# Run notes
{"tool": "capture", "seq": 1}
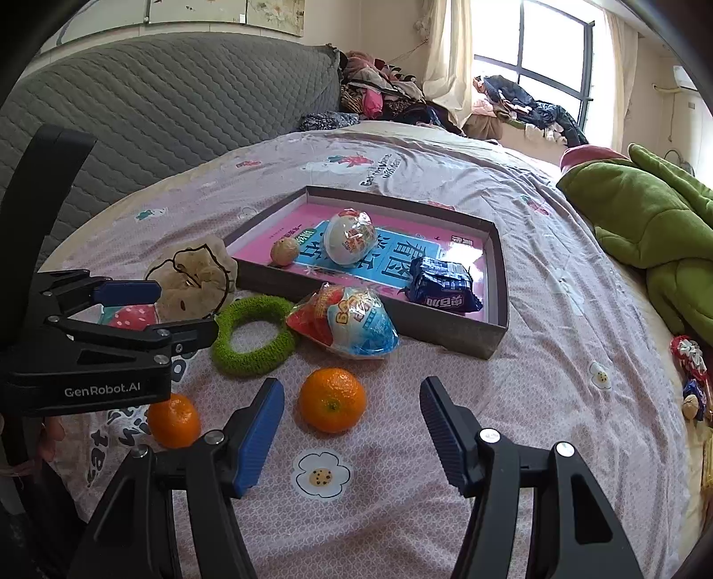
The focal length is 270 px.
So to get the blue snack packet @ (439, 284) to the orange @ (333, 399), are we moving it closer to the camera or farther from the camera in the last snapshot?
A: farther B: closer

B

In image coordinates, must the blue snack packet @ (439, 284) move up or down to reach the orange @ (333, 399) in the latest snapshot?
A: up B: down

B

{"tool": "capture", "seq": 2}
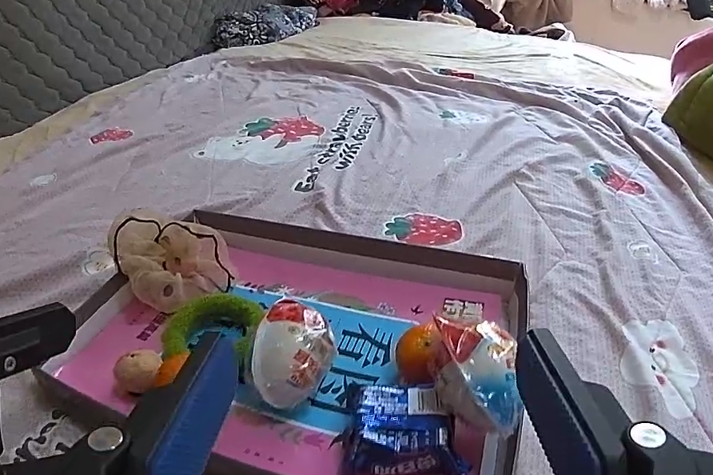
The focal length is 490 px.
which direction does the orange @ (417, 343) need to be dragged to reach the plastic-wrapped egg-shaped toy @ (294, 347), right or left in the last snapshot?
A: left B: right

A

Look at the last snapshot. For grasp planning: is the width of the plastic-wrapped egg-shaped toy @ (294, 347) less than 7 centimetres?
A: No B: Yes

B

